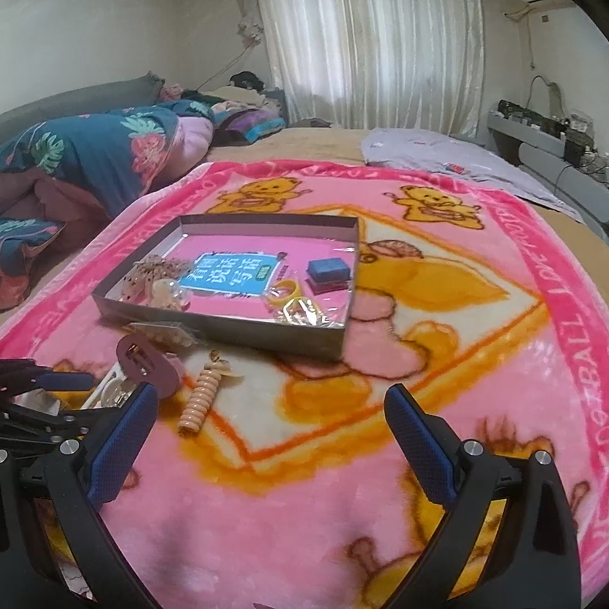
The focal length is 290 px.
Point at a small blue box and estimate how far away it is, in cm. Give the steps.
Location: (332, 269)
Edges: (307, 272), (350, 268)
Size in the image = sqrt((350 - 307)^2 + (272 - 268)^2) = 43 px
Physical size ≈ 4.8 cm
Depth = focal length * physical size / size in the image = 290 * 4.8 / 43 = 32.4 cm
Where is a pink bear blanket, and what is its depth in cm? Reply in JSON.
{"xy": [295, 502], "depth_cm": 15.6}
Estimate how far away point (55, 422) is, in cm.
13.3
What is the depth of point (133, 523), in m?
0.145
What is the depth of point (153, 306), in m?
0.299
